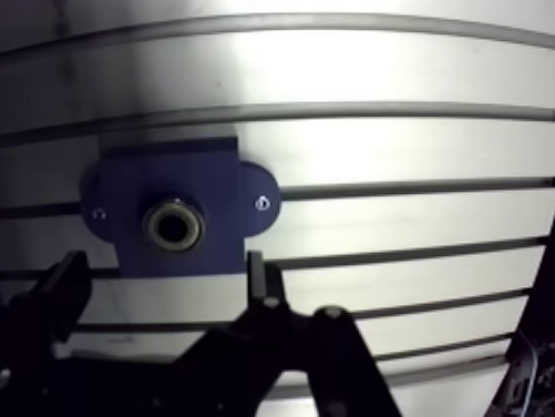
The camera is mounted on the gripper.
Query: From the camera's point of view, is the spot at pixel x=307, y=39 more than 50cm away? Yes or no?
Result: no
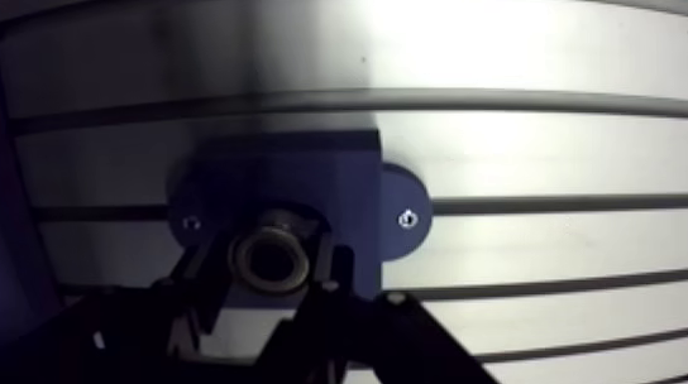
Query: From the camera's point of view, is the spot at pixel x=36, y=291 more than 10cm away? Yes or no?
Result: yes
